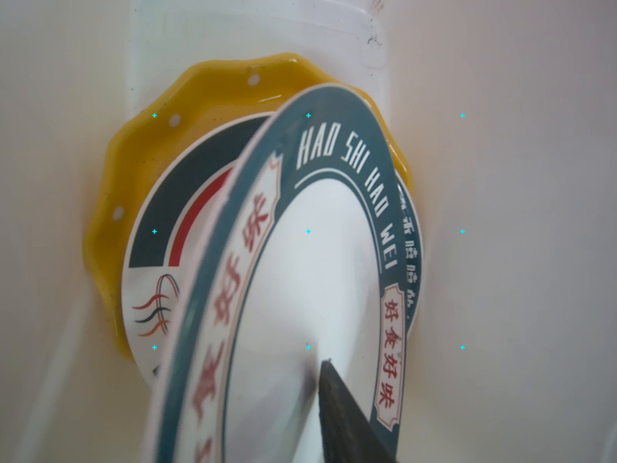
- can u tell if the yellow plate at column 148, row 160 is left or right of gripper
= left
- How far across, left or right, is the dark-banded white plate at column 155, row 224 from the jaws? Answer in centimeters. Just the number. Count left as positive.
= 5.8
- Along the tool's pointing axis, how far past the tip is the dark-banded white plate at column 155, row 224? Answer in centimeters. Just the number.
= 5.1
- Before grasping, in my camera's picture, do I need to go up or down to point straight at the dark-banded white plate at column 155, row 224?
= up
